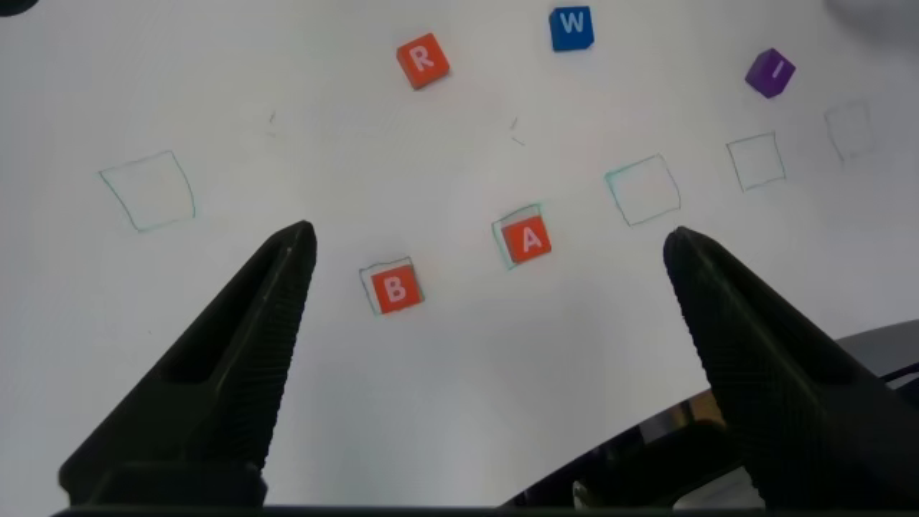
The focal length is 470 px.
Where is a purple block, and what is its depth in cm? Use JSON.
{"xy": [770, 72], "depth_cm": 40.2}
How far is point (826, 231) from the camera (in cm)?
43.1
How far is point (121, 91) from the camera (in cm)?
32.2
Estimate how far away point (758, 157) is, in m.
0.418
